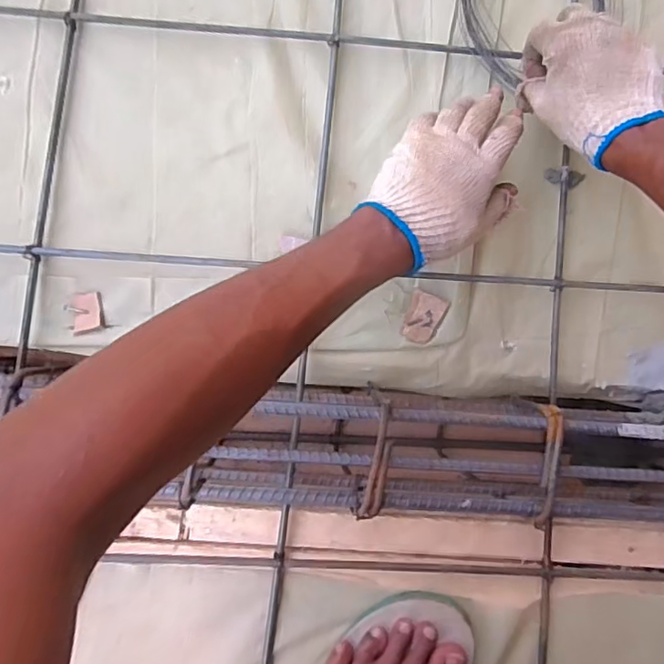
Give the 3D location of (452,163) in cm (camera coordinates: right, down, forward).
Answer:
(9.8, -13.3, 41.2)

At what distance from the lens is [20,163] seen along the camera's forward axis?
22.38 inches

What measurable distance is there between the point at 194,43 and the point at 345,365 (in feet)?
1.13

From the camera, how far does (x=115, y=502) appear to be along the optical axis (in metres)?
0.26

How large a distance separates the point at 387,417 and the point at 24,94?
0.46 metres

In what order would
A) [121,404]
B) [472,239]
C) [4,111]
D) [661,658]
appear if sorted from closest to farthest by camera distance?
1. [121,404]
2. [472,239]
3. [661,658]
4. [4,111]

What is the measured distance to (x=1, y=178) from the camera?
568 millimetres

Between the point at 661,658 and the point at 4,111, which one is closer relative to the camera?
the point at 661,658

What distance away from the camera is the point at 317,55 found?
52.6 centimetres

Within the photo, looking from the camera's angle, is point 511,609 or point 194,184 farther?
point 194,184

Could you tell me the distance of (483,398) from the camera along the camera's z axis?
536 millimetres

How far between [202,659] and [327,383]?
0.25 meters

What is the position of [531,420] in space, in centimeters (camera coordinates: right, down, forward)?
(17.7, 7.5, 46.5)

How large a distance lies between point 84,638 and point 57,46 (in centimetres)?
53.2

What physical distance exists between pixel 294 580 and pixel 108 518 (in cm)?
30.5

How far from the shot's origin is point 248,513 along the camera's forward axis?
53.9 cm

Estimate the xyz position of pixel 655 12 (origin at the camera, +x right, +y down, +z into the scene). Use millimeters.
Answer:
(330, -326, 486)

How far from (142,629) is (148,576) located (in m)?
0.04

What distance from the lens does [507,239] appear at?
1.683 ft

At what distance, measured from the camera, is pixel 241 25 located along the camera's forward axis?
53.7 centimetres

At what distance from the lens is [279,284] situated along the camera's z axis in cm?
33.1

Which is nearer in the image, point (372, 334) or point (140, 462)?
point (140, 462)

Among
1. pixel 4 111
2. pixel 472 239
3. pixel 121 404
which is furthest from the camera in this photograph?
pixel 4 111
